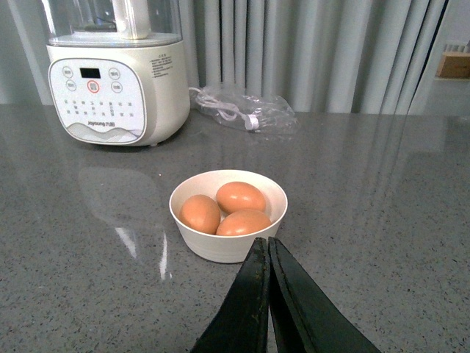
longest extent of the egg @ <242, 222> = 0.049 metres
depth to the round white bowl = 0.261 metres
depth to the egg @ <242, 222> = 0.269 metres
